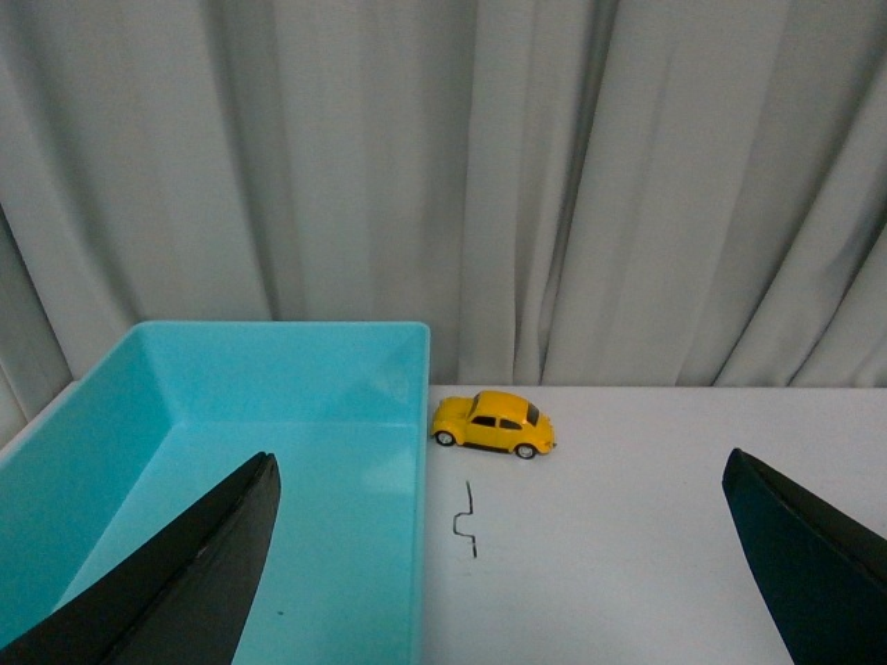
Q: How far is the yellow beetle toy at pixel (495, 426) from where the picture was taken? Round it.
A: approx. 46 cm
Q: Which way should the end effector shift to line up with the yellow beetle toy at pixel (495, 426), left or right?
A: right
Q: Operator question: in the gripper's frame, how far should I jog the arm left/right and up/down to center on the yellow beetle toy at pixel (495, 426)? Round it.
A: right: 3 cm, then down: 22 cm
